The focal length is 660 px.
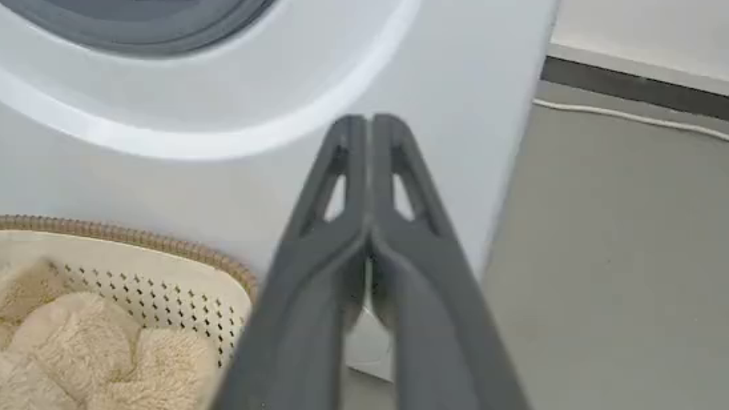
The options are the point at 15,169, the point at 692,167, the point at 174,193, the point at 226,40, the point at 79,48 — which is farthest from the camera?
the point at 692,167

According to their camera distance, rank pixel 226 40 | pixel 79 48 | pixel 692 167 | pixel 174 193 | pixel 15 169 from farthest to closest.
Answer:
pixel 692 167
pixel 15 169
pixel 174 193
pixel 79 48
pixel 226 40

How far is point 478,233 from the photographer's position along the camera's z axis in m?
0.428

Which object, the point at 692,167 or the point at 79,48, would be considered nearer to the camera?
the point at 79,48

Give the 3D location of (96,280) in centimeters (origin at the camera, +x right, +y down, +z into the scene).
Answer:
(-23.7, 6.5, 58.5)

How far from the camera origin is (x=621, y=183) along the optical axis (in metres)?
0.833

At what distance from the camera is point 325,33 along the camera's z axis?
1.239 ft

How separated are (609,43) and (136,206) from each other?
666mm

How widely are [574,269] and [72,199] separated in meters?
0.521

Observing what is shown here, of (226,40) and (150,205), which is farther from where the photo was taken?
(150,205)

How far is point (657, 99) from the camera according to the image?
35.72 inches

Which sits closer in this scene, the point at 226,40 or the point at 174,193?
the point at 226,40

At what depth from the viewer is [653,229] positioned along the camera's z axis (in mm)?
785

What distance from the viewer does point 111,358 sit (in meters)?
0.529

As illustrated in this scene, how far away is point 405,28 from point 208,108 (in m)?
0.181

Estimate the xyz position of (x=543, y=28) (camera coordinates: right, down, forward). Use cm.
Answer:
(8.7, -8.6, 31.0)

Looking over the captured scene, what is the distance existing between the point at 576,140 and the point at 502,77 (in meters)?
0.585

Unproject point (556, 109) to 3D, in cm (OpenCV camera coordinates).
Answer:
(27.2, -13.6, 92.2)

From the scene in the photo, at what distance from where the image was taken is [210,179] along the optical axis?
482mm

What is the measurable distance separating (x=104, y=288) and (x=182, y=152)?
18.9 centimetres

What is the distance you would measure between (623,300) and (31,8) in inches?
24.81

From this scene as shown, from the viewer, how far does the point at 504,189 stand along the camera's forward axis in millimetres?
397

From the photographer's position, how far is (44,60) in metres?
0.482
